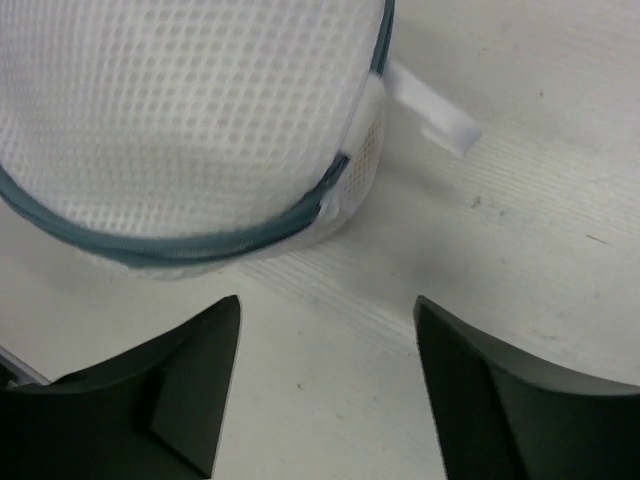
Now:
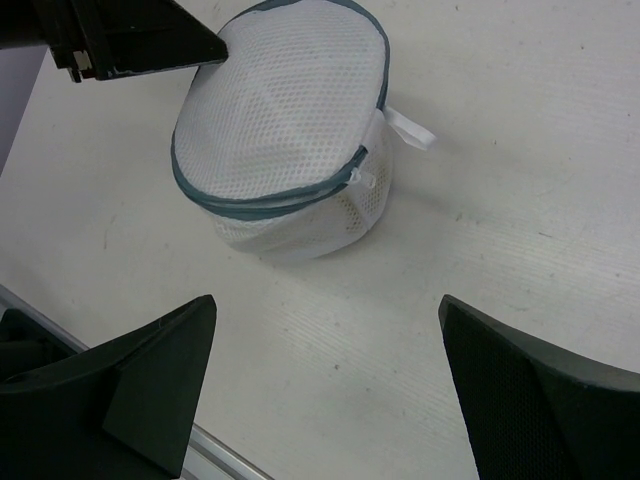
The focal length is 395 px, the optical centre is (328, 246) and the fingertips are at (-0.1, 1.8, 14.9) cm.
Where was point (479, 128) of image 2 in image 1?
[518, 70]
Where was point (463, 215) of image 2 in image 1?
[482, 201]
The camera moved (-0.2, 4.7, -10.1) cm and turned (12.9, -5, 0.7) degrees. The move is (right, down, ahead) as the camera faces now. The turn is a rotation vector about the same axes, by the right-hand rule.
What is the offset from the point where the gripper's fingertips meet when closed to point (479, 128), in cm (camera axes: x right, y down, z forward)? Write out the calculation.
Match in image 1: (518, 70)
Lens distortion: small
With the camera's turn undone = (518, 70) rotated by (-12.9, 5, -0.7) degrees = (545, 161)
Shift in x = 545 - 479 = 66 px
Pixels from centre = 545 - 328 = 217 px
Depth = (focal length * move right - pixels from centre * move ahead) / shift = (395 * (-0.2) - 217 * (-10.1)) / 66 = (-79 - (-2191.7)) / 66 = 2112.7 / 66 = 32.0 cm
Right of the camera ~ 12.4 cm
Down from the camera ~ -9.6 cm
From the fingertips = (right, down, depth) - fingertips = (12.4, -9.6, 32.0) - (-0.1, 1.8, 14.9) = (12.5, -11.4, 17.1) cm
Between the fingers? no
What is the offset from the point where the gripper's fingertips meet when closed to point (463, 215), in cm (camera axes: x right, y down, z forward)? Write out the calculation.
Match in image 1: (482, 201)
Lens distortion: small
With the camera's turn undone = (482, 201) rotated by (-12.9, 5, -0.7) degrees = (523, 288)
Shift in y = 288 - 215 = 73 px
Pixels from centre = 288 - 246 = 42 px
Depth = (focal length * move down - pixels from centre * move ahead) / shift = (395 * 4.7 - 42 * (-10.1)) / 73 = (1856.5 - (-424.2)) / 73 = 2280.7 / 73 = 31.2 cm
Right of the camera = (x - centre x) * depth / focal length = (463 - 328) * 31.2 / 395 = 10.7 cm
Down from the camera = (y - centre y) * depth / focal length = (215 - 246) * 31.2 / 395 = -2.4 cm
From the fingertips = (right, down, depth) - fingertips = (10.7, -2.4, 31.2) - (-0.1, 1.8, 14.9) = (10.8, -4.2, 16.3) cm
Between the fingers? no
